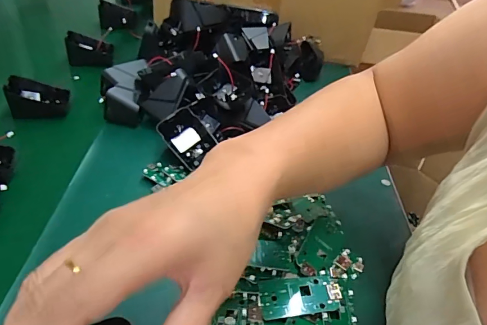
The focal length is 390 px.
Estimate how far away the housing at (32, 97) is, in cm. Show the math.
Endpoints: (3, 92), (69, 109)
True size ≈ 8.3 cm
Size in the image = √((69 - 3)² + (109 - 92)²) = 68 px
Distance from the camera = focal length × true size / size in the image = 390 × 8.3 / 68 = 47.6 cm
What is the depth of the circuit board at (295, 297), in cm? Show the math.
Endpoints: (258, 302), (341, 291)
True size ≈ 6.5 cm
Size in the image = √((341 - 258)² + (302 - 291)²) = 84 px
Distance from the camera = focal length × true size / size in the image = 390 × 6.5 / 84 = 30.2 cm
